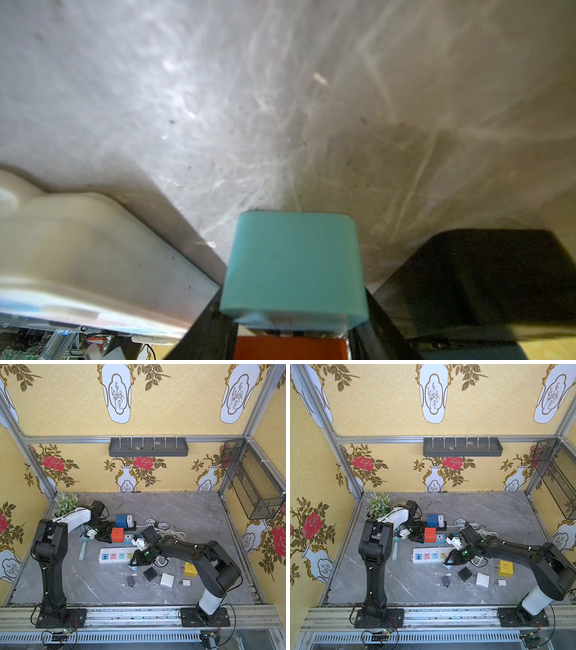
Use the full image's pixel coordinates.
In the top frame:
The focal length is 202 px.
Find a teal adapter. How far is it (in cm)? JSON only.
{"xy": [293, 258], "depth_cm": 6.6}
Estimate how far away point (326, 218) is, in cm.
7.1
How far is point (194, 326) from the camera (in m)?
0.064
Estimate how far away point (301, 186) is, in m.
0.063
